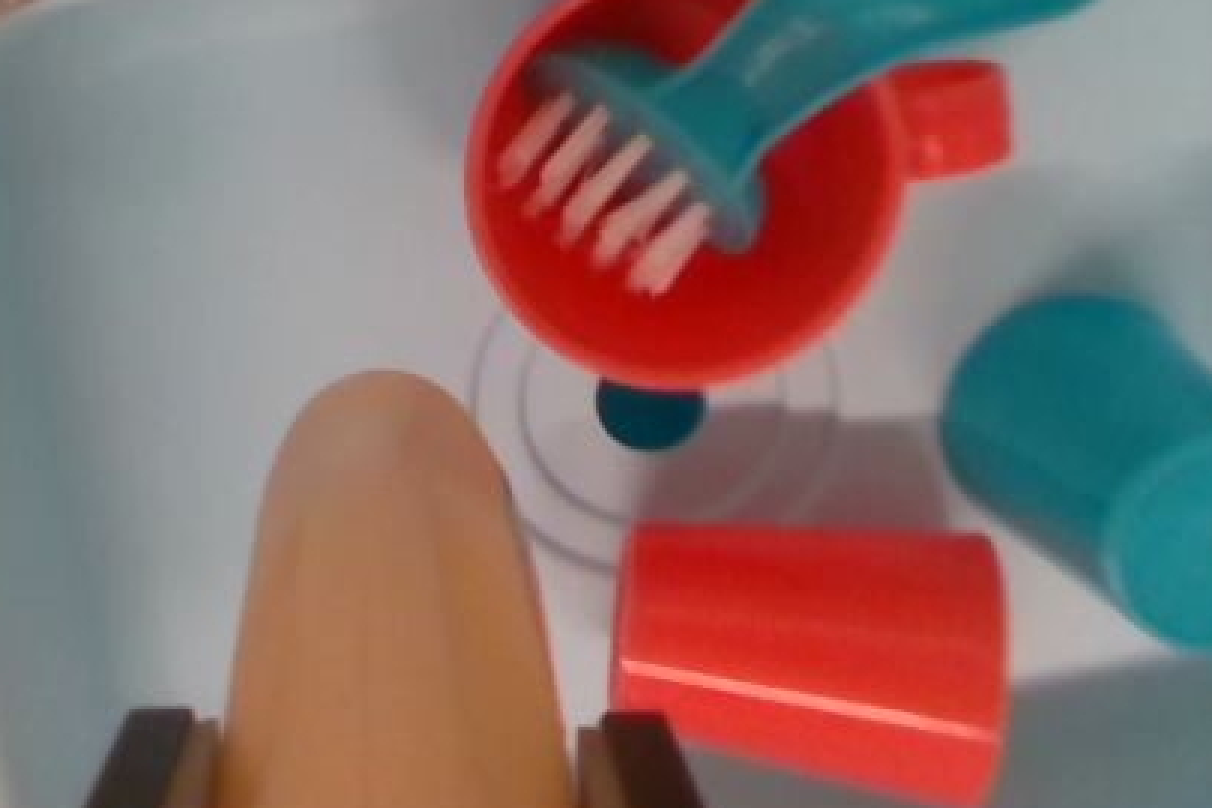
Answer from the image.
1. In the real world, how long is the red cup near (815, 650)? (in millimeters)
55 mm
